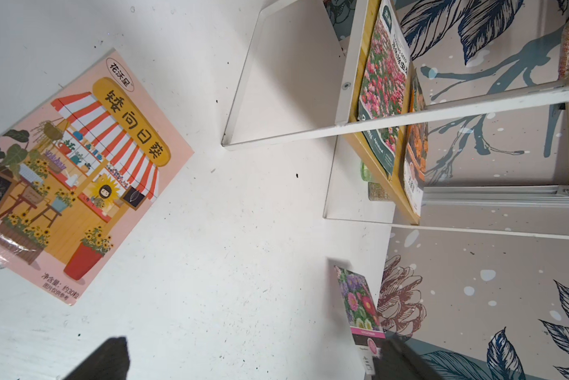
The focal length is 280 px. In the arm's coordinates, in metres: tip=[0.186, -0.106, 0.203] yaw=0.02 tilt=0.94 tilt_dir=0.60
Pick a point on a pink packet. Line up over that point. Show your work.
Pink packet: pixel (53, 181)
Where the gripper would land: (73, 257)
Gap right in the picture ≈ -0.013 m
Gap up in the picture ≈ 0.058 m
Picture right, in the arm's axes = (cos(yaw), sin(yaw)) = (cos(0.02), sin(0.02)) = (1.000, 0.020)
Picture up, in the arm's axes = (-sin(yaw), cos(yaw)) = (-0.020, 1.000)
Move = gap right × picture right + gap up × picture up = -0.013 × (1.000, 0.020) + 0.058 × (-0.020, 1.000) = (-0.014, 0.058) m
Goal = tip + move = (0.186, -0.106) + (-0.014, 0.058) = (0.172, -0.048) m
Distance to move = √((-0.014)² + 0.058²) = 0.060 m
Lined up before the move (within 0.02 m)? 0.060 ≥ 0.02, so no
